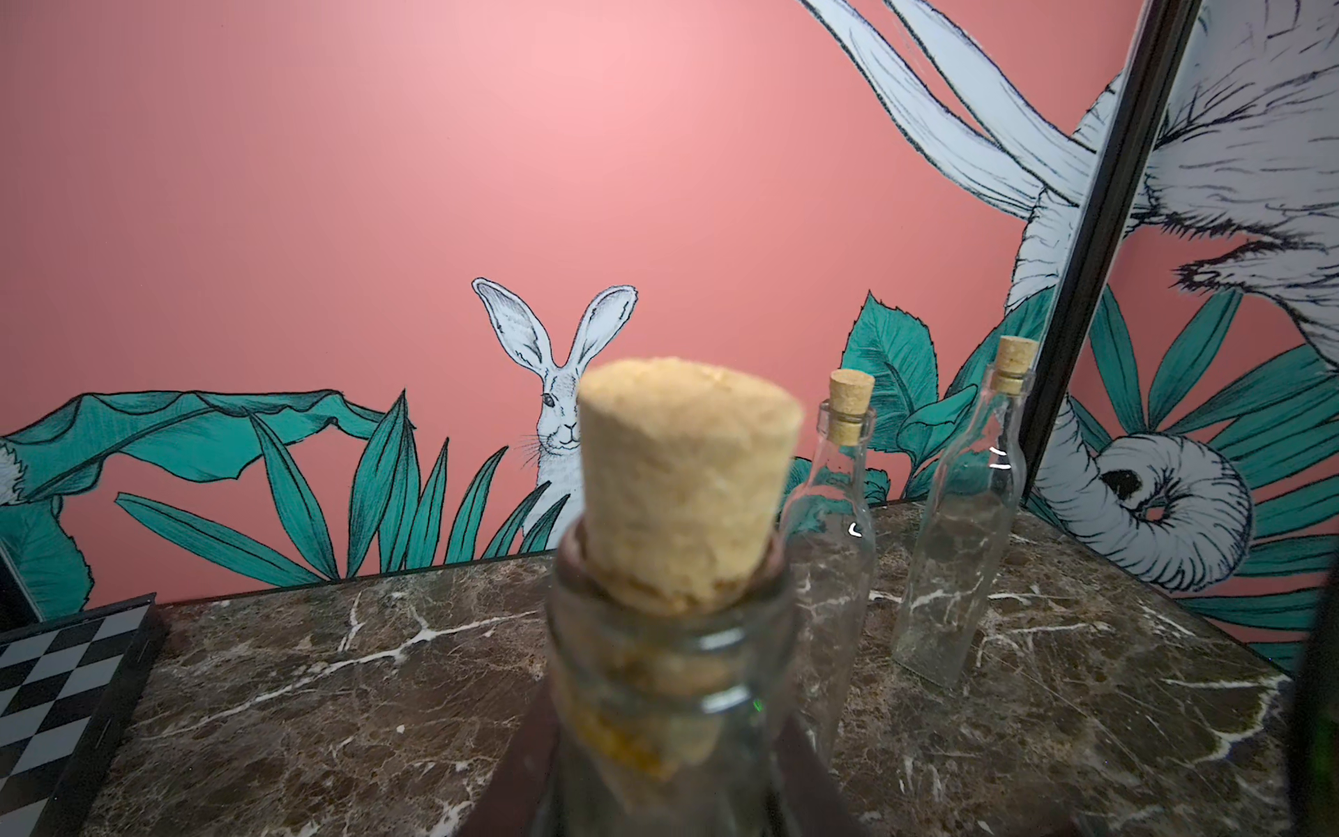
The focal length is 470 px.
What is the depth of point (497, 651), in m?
0.419
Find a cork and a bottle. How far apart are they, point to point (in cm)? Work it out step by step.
Cork: at (848, 381), depth ≈ 24.8 cm
Bottle: at (978, 472), depth ≈ 33.9 cm
Offset across the image ≈ 14.3 cm
Depth offset = 33.9 − 24.8 = 9.1 cm
Total distance = √(offset across the image² + depth offset²) = √(14.3² + 9.1²) = 16.9 cm
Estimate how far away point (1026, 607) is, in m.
0.479
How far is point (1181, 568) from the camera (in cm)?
54.7
